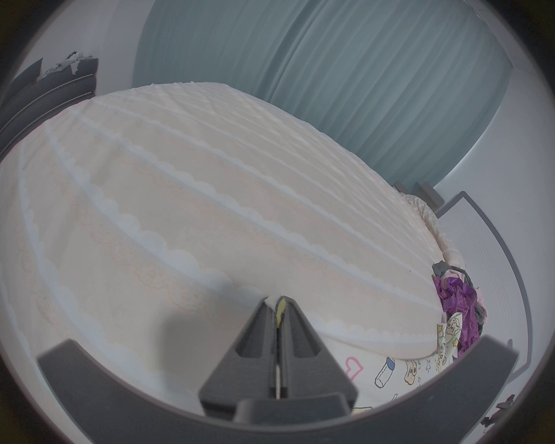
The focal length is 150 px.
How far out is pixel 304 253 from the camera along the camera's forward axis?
0.516 ft

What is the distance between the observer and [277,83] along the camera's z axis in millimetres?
860

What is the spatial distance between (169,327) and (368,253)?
0.260m

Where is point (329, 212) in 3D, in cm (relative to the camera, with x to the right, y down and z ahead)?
(8.4, -1.6, 23.4)

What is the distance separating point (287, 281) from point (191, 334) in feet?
0.280

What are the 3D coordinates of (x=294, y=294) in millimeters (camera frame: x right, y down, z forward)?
(16, 63, 123)

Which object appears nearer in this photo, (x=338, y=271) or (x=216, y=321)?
(x=216, y=321)

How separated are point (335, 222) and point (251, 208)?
0.435 ft

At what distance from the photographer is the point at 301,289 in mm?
129

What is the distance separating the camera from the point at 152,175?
0.422 ft

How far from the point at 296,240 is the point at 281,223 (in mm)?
26

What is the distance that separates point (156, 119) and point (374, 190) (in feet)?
2.186

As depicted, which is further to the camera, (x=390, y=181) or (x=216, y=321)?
(x=390, y=181)

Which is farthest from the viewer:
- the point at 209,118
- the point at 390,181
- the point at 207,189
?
the point at 390,181

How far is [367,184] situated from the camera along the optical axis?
19.54 inches

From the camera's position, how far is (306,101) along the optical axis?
3.018ft

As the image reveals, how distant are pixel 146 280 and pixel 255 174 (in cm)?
17.7

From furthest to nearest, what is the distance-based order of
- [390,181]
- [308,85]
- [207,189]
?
[390,181] → [308,85] → [207,189]

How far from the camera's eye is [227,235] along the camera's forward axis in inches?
5.12

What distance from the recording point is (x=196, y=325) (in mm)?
78

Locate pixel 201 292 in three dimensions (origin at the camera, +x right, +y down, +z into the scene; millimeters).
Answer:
(-52, 49, 93)

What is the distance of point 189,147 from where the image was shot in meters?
0.183

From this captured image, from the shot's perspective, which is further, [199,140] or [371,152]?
[371,152]
